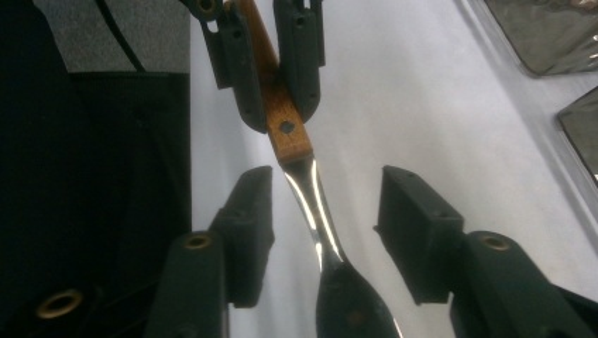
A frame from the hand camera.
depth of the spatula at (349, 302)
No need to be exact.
Approx. 7 cm
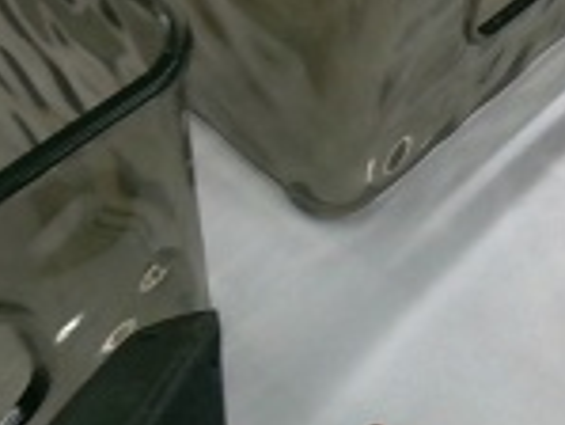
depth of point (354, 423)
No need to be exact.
Approx. 15 cm
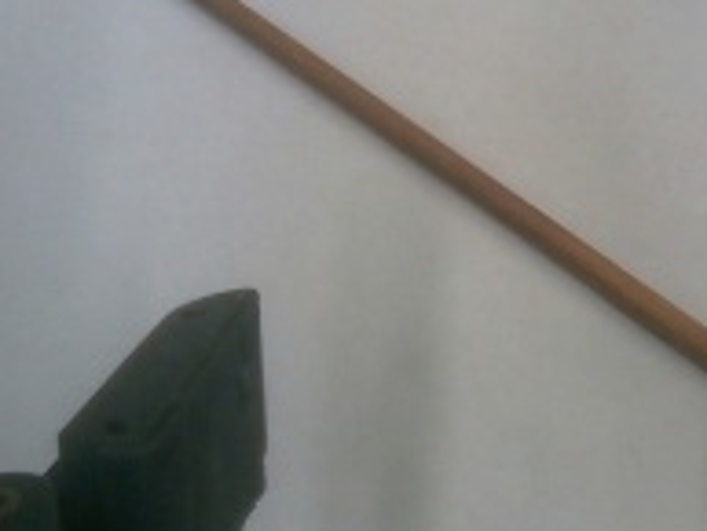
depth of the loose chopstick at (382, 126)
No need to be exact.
Approx. 17 cm
